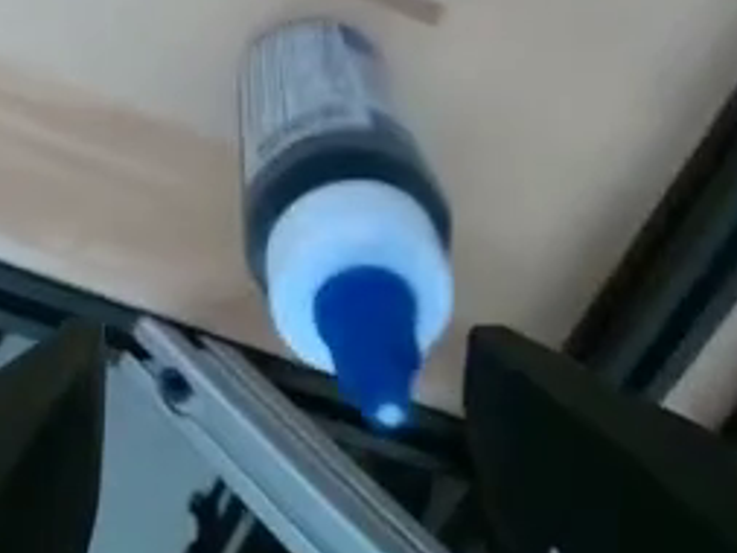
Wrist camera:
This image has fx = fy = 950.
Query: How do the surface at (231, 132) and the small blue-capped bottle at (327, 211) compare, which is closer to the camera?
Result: The small blue-capped bottle at (327, 211).
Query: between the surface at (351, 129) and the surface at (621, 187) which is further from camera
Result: The surface at (621, 187).
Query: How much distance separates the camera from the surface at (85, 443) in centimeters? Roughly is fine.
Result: About 9 cm.
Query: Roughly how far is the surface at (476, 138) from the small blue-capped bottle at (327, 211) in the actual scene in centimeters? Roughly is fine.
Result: About 10 cm.
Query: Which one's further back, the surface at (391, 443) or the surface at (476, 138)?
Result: The surface at (391, 443).
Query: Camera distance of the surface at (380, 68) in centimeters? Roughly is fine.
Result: About 23 cm.
